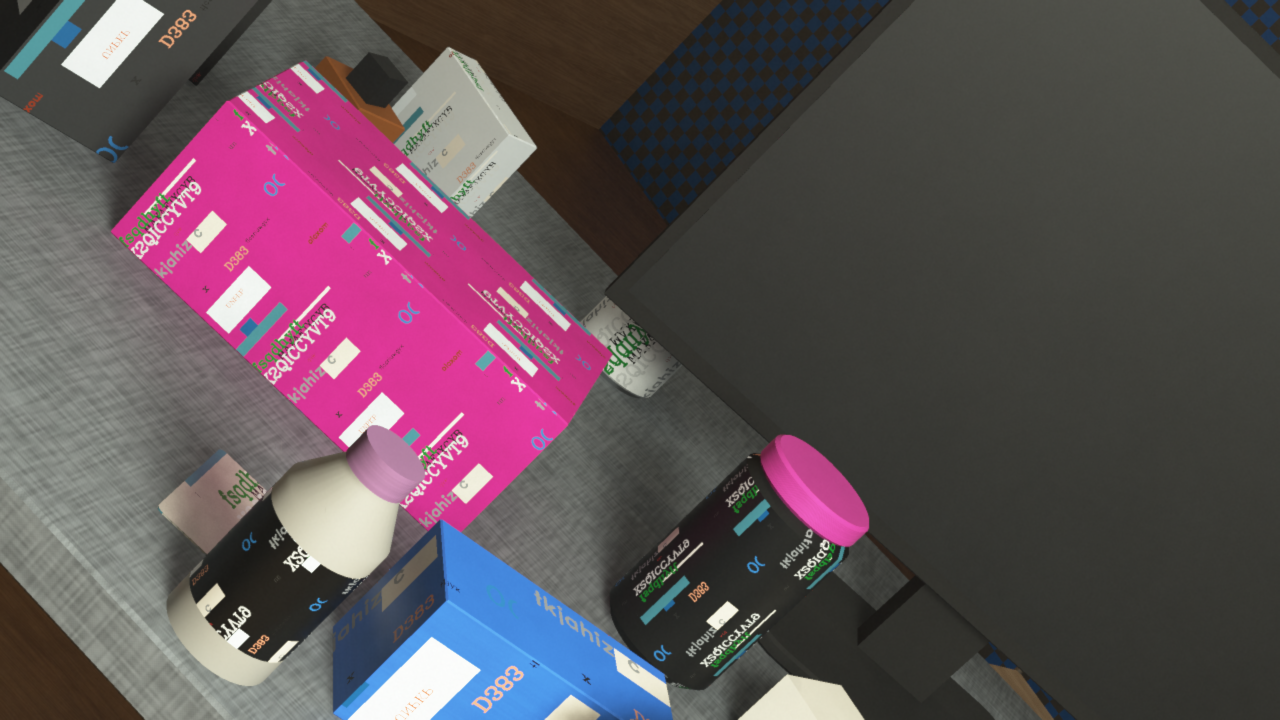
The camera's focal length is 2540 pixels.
### In this picture, how far from the camera is the surface at x=230, y=541? In feet, please. Answer in JSON.
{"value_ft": 3.3}

### Tell me how far it is between the block at x=376, y=80 and the jar at x=738, y=563. In feet, please. Answer in JSON.
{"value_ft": 1.4}

### depth check: the bottle at x=294, y=557 vs the block at x=376, y=80, which is farther
Answer in JSON.
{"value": "block"}

### Let me know how far beyond the box at x=364, y=291 the surface at x=1158, y=248 sits along the viewing direction. In feet, please. Answer in JSON.
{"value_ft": 0.7}

### What's the straight distance from the surface at x=357, y=335 over to the bottle at x=294, y=557? In feet, please. Answer in JSON.
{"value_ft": 0.8}

### Which one is farther, camera-wise: the surface at x=52, y=178 or the surface at x=735, y=293? Answer in JSON.
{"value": "surface at x=735, y=293"}

